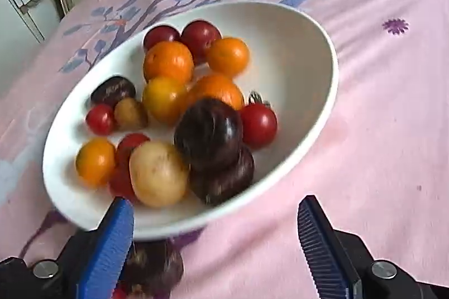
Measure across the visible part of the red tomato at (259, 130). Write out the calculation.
Physical size ~ 2.9 cm
Edge pixels: (256, 102), (262, 146)
Apparent size = sqrt((262 - 256)**2 + (146 - 102)**2) = 44 px
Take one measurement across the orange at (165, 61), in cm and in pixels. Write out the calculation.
Physical size ~ 4.4 cm
Edge pixels: (144, 59), (193, 64)
Apparent size = sqrt((193 - 144)**2 + (64 - 59)**2) = 49 px
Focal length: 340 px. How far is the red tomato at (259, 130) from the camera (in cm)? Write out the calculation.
Depth = focal length * physical size / apparent size = 340 * 2.9 / 44 = 22.4 cm
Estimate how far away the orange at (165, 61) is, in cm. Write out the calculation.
Depth = focal length * physical size / apparent size = 340 * 4.4 / 49 = 30.5 cm
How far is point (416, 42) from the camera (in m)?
0.26
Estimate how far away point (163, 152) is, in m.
0.21
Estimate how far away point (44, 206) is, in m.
0.28
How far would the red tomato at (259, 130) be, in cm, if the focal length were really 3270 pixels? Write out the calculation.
Depth = focal length * physical size / apparent size = 3270 * 2.9 / 44 = 215.5 cm
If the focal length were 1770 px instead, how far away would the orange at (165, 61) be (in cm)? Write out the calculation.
Depth = focal length * physical size / apparent size = 1770 * 4.4 / 49 = 158.9 cm
